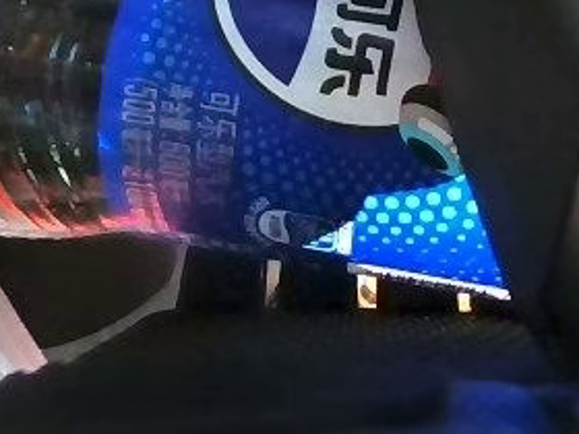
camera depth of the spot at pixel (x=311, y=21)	81mm
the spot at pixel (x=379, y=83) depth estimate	79mm
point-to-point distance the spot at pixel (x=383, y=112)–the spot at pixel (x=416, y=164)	8mm
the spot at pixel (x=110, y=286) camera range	217mm
